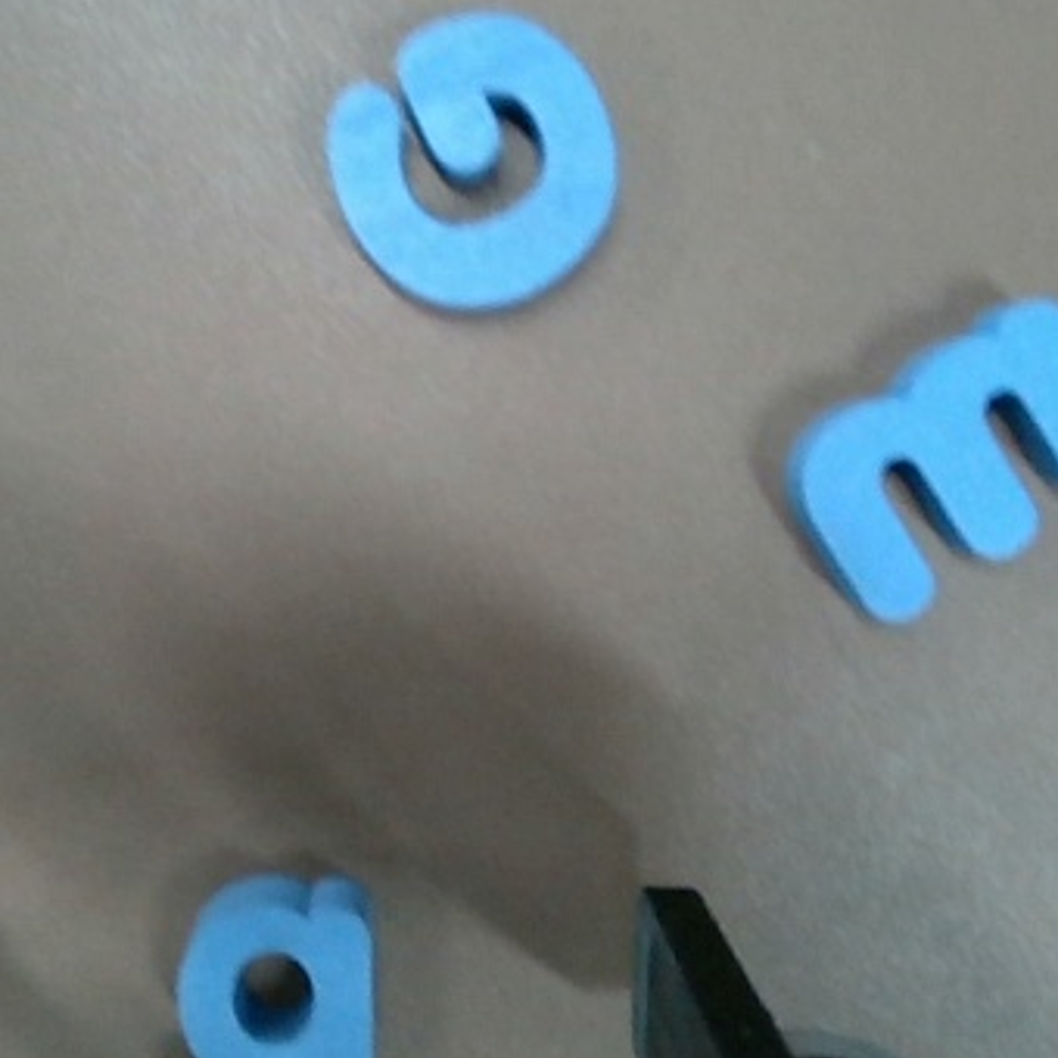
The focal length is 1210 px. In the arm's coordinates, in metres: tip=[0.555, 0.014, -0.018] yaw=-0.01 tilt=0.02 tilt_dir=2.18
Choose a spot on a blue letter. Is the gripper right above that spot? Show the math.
Blue letter: pixel (477, 70)
Going straight down, the gripper lands at: (282, 942)
Gap right in the image ≈ 0.027 m
Gap up in the image ≈ 0.109 m
Image right, in the arm's axes = (cos(yaw), sin(yaw)) = (cos(-0.01), sin(-0.01)) = (1.000, -0.010)
Image up, in the arm's axes = (-sin(yaw), cos(yaw)) = (0.010, 1.000)
Move = gap right · image right + gap up · image up = 0.027 · (1.000, -0.010) + 0.109 · (0.010, 1.000) = (0.028, 0.109) m
New position = tip + move = (0.555, 0.014) + (0.028, 0.109) = (0.583, 0.123) m
Distance to move = √(0.028² + 0.109²) = 0.113 m
Lined up (within 0.02 m)? 0.113 ≥ 0.02, so no
